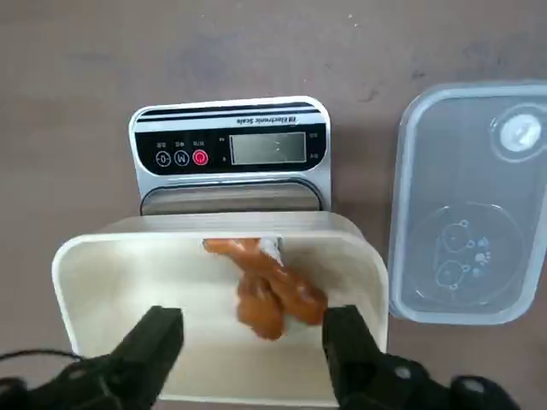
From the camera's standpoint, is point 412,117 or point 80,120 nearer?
point 412,117

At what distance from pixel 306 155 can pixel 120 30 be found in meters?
0.16

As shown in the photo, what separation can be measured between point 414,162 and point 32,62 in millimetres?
301

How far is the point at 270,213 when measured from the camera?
0.722ft

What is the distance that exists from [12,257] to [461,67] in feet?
1.34

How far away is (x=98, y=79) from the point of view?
250 mm

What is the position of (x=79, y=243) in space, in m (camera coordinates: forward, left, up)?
(0.188, 0.113, -0.020)

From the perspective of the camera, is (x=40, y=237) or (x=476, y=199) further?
(x=40, y=237)

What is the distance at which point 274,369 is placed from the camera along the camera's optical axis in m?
0.23

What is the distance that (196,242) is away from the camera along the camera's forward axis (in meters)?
0.24

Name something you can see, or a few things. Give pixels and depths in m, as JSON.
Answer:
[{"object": "cream square bowl", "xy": [85, 256], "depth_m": 0.207}, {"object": "scale", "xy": [230, 146], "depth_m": 0.239}]

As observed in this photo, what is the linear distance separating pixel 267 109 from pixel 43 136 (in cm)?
18.9

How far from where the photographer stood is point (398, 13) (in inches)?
8.59

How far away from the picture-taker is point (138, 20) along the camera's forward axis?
235 mm

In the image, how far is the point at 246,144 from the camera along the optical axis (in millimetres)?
238

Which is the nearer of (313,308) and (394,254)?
(313,308)

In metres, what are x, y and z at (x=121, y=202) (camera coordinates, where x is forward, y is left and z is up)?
(0.280, 0.131, 0.006)

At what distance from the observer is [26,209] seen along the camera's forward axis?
0.29 meters
